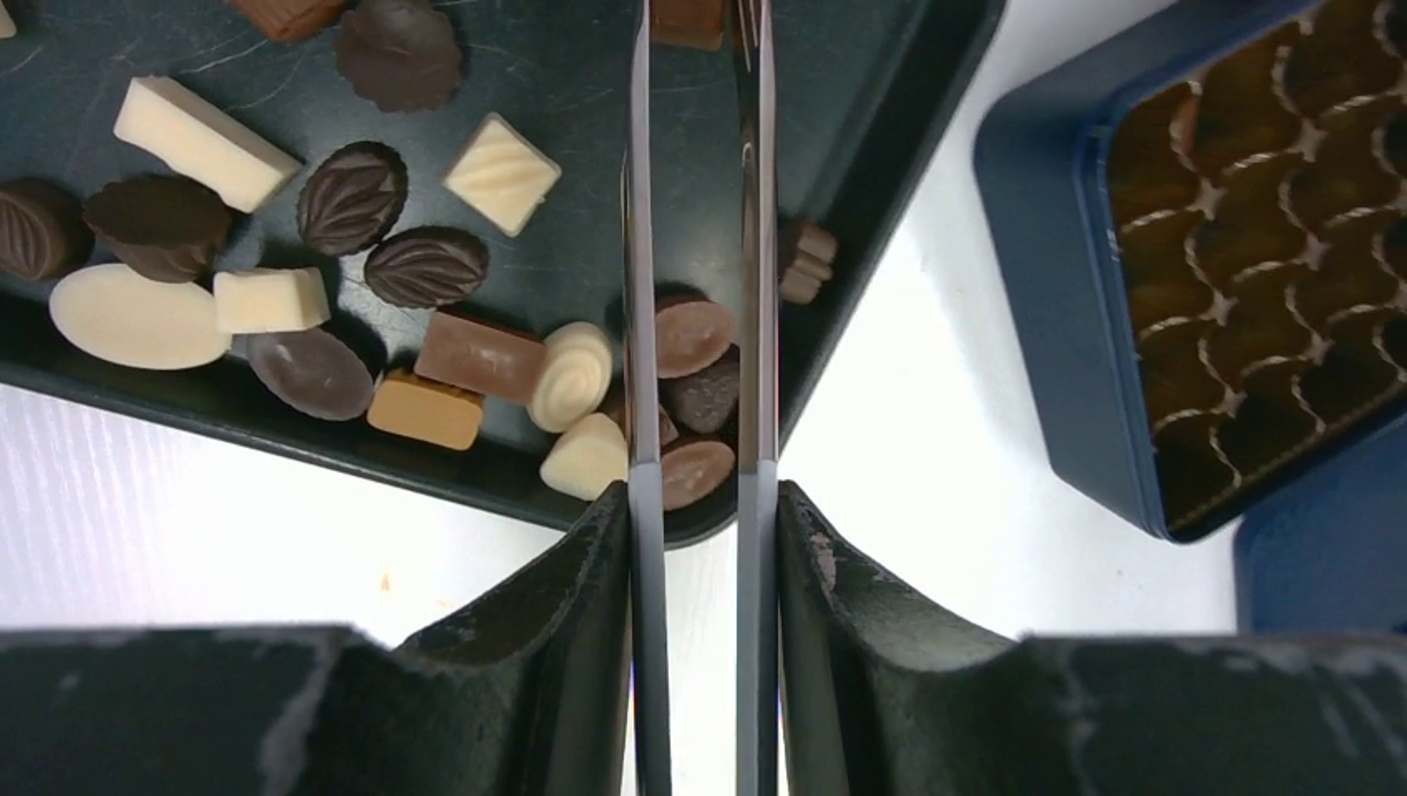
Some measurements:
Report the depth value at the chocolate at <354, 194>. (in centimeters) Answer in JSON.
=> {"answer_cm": 19.6}
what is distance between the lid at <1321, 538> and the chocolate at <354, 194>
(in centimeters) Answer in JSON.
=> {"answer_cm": 50.6}
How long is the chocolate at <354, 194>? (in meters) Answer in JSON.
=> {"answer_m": 0.034}
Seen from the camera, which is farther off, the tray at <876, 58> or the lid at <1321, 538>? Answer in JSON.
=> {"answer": "lid"}
